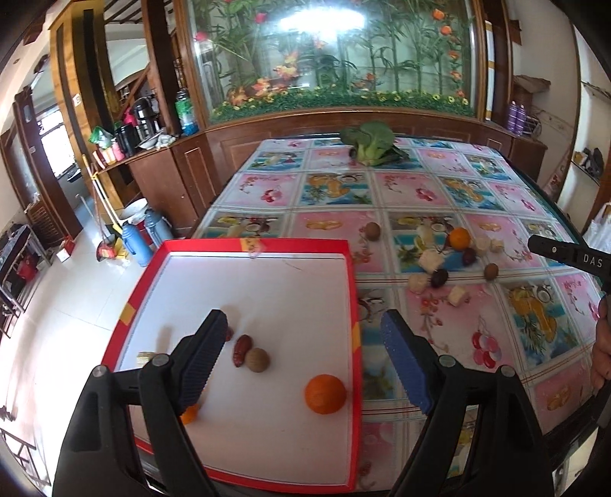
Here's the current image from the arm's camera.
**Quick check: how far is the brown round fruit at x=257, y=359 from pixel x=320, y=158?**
Approximately 19.0 in.

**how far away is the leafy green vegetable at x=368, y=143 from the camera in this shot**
Its depth is about 17.7 in.

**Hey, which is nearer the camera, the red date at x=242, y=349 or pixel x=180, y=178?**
That would be the red date at x=242, y=349.

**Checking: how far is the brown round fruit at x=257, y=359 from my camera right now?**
Its depth is about 7.2 in.

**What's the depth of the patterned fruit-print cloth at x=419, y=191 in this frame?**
Somewhere near 15.4 in.

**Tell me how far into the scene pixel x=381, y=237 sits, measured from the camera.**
12.4 in.

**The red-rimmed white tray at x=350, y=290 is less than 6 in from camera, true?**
no

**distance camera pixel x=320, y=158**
The camera is 21.2 in from pixel x=320, y=158.

